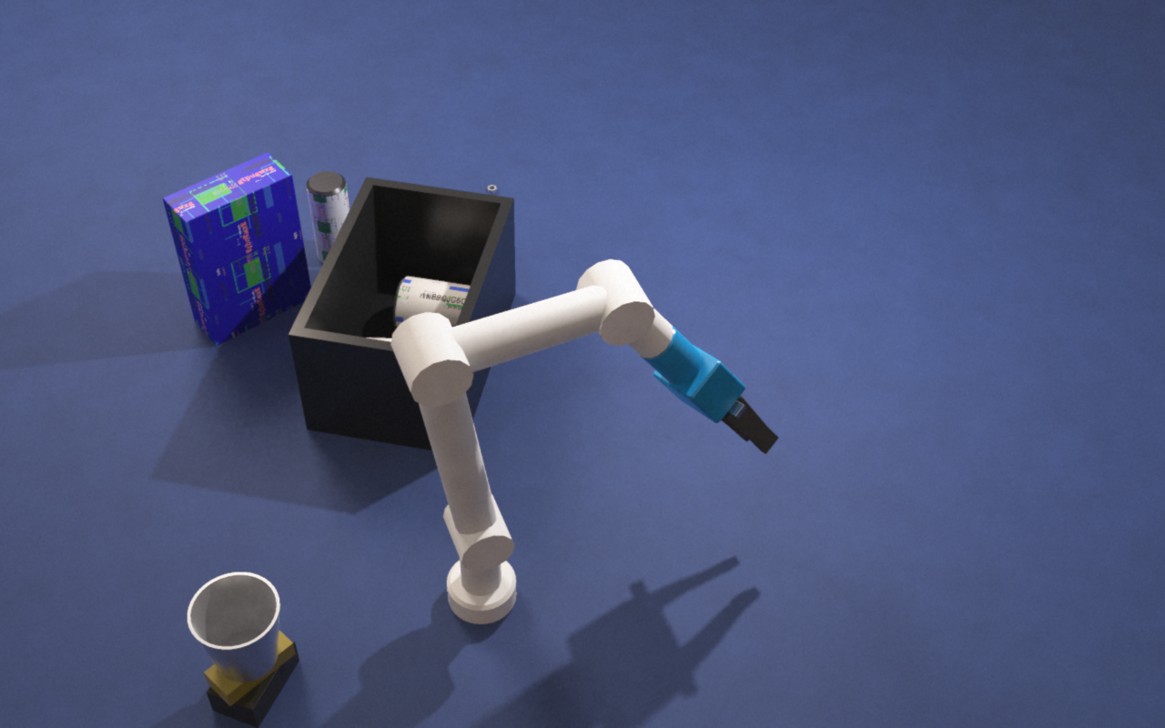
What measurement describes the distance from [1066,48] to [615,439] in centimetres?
120.3

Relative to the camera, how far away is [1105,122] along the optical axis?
2.18 meters

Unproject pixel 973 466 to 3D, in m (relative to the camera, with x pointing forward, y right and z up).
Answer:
(1.673, 0.487, -0.127)

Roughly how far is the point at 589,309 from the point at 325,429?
0.52 metres

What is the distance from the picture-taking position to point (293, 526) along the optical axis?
158.6 cm

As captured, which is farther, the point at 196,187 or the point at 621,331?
the point at 196,187

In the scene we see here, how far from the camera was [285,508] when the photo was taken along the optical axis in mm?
1604

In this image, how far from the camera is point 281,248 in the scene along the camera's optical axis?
5.781 feet

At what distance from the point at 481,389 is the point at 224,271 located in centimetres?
36.1

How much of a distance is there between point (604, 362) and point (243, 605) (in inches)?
23.67

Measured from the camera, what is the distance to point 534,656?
1.47 metres

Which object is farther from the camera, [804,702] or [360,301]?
[360,301]

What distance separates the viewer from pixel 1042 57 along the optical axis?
230.5 centimetres

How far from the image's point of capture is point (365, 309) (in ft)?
5.95

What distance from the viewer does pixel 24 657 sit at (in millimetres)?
1457

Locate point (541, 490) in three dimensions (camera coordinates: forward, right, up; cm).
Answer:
(163.2, -5.0, -15.3)

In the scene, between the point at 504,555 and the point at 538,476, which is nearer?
the point at 504,555

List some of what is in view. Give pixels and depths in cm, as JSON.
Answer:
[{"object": "can", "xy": [327, 208], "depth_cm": 182.0}, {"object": "cup", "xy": [238, 622], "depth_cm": 140.3}]
